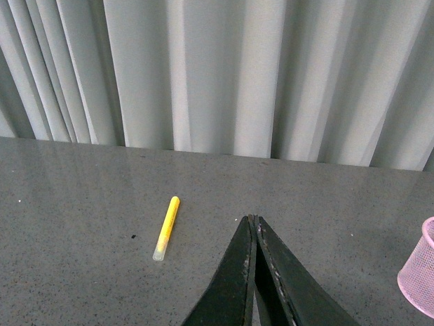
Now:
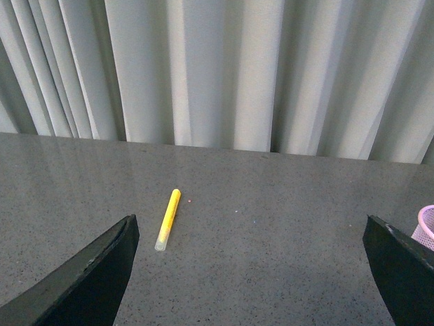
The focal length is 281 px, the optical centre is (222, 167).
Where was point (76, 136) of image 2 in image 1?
[74, 141]
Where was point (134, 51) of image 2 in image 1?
[134, 56]
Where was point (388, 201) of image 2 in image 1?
[390, 209]
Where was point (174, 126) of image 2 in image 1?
[174, 131]
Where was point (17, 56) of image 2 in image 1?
[15, 60]
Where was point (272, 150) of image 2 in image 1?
[272, 156]
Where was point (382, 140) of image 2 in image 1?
[383, 147]
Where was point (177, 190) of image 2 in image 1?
[175, 197]
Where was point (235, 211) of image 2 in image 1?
[235, 220]
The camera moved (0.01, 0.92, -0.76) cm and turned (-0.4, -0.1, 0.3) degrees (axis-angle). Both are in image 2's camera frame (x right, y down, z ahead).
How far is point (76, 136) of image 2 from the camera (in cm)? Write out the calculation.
Same point in image 1: (74, 141)
Lens distortion: small
With the camera's turn undone = (74, 141) rotated by (0.4, 0.1, -0.3) degrees = (74, 140)
Parallax in y = 140 - 136 = 4 px, too small to triangulate
Depth by eye ≈ 70.0 cm
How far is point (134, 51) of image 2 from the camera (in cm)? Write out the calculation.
Same point in image 1: (134, 56)
Lens distortion: small
With the camera's turn undone = (134, 56) rotated by (0.4, 0.1, -0.3) degrees = (134, 54)
Parallax in y = 54 - 51 = 3 px, too small to triangulate
Depth by eye ≈ 57.1 cm
